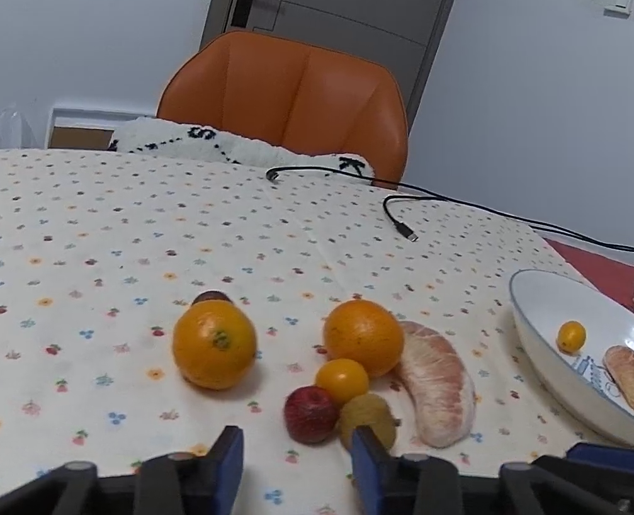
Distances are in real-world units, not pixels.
The distance separating the spot at (618, 232) and the spot at (303, 230) is roughly 94 cm.
From the look of it, the spot at (490, 335) is 33 cm from the camera.
The actual distance between the spot at (557, 33) and the spot at (446, 502) is close to 149 cm.
In terms of distance to the camera, between the spot at (446, 502) and the spot at (303, 230) the larger belongs to the spot at (303, 230).
Seen from the camera, the spot at (618, 232) lies at a depth of 97 cm.
Along the camera's viewing axis, the spot at (286, 10) is 153 cm out.
Comparing how far the spot at (557, 33) and the spot at (384, 99) are from the camera, the farther is the spot at (557, 33).
